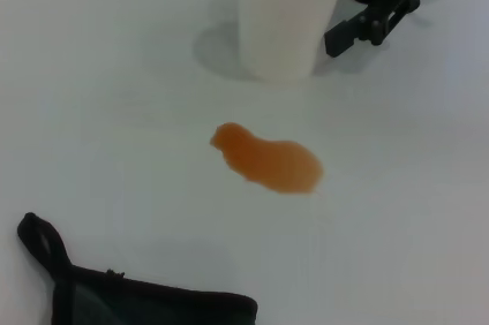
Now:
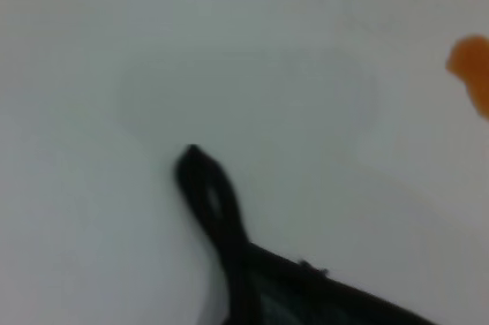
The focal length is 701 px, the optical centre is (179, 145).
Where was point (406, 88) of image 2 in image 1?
[184, 157]
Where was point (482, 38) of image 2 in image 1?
[234, 124]
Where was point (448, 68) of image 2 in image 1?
[211, 143]
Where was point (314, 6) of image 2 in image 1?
[123, 111]
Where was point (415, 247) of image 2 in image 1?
[189, 249]
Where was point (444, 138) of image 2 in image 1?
[208, 185]
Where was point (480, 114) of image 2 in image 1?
[231, 168]
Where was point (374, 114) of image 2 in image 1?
[163, 174]
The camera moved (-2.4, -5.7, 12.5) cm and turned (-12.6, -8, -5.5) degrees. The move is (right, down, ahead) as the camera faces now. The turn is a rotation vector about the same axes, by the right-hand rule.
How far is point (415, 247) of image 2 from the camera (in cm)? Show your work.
Same point in image 1: (189, 249)
Lens distortion: small
With the camera's turn undone = (189, 249) rotated by (12.6, 8, 5.5) degrees = (285, 100)
Shift in y = 100 − 247 = -147 px
Pixels from centre = 100 − 145 = -45 px
Depth = (focal length × move down − pixels from centre × move ahead) ÷ shift = (701 × (-5.7) − (-45) × 12.5) ÷ (-147) = (-3995.7 − (-562.5)) ÷ (-147) = -3433.2 ÷ (-147) = 23.4 cm
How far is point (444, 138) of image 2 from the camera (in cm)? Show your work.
Same point in image 1: (208, 185)
Lens distortion: small
With the camera's turn undone = (208, 185) rotated by (12.6, 8, 5.5) degrees = (312, 37)
Shift in x = 312 − 444 = -132 px
Pixels from centre = 312 − 179 = 133 px
Depth = (focal length × move right − pixels from centre × move ahead) ÷ shift = (701 × (-2.4) − 133 × 12.5) ÷ (-132) = (-1682.4 − 1662.5) ÷ (-132) = -3344.9 ÷ (-132) = 25.3 cm
